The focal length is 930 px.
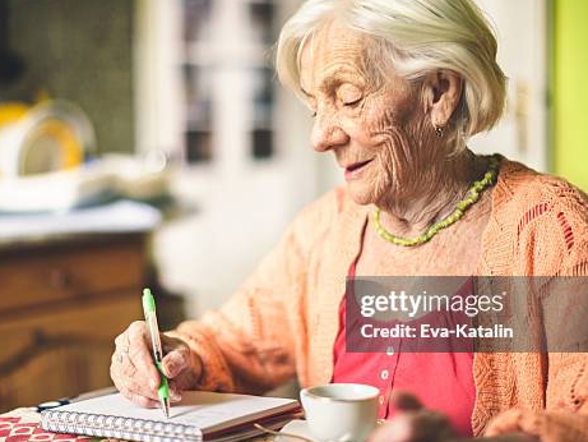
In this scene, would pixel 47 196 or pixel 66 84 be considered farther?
pixel 66 84

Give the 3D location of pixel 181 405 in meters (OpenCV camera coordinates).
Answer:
(-0.15, 0.25, 1.28)

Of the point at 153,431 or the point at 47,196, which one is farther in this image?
the point at 47,196

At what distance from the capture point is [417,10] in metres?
1.40

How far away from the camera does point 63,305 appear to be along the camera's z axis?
2.56 meters

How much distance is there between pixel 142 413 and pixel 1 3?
2.08m

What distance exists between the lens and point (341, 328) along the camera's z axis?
1.56 metres

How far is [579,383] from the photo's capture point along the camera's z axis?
1.17m

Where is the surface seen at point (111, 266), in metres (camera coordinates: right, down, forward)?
(-0.52, 0.13, 2.67)

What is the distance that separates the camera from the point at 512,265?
4.52 ft

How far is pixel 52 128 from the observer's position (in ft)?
9.30

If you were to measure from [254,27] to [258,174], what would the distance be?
0.69 metres

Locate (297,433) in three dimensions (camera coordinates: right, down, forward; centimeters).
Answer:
(0, 26, 113)

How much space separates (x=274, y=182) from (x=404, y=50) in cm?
305

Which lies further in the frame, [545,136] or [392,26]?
[545,136]

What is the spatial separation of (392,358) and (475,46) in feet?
1.63

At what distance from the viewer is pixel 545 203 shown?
1373 millimetres

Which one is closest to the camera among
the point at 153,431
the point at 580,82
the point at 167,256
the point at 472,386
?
the point at 153,431

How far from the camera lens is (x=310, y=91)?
5.02 ft

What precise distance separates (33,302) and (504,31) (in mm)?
1554

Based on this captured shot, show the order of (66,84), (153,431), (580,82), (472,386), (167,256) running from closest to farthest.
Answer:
(153,431)
(472,386)
(580,82)
(66,84)
(167,256)

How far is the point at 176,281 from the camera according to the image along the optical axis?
4.16 metres

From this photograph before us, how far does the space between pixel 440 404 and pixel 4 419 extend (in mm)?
630
